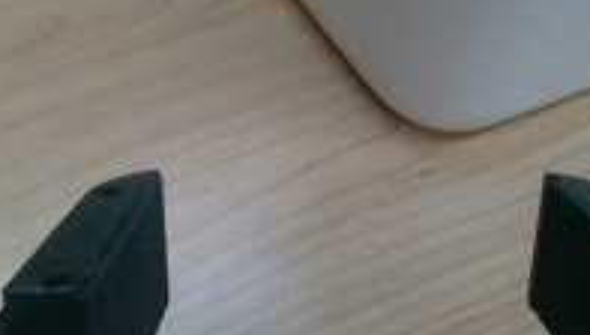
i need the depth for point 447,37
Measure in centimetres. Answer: 19.3 cm.
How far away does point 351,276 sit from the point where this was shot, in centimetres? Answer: 20.1 cm.
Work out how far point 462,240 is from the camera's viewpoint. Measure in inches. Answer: 8.4 in.
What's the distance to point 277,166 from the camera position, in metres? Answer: 0.219 m.
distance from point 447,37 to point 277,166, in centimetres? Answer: 6.9 cm.
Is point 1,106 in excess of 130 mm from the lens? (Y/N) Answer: Y.
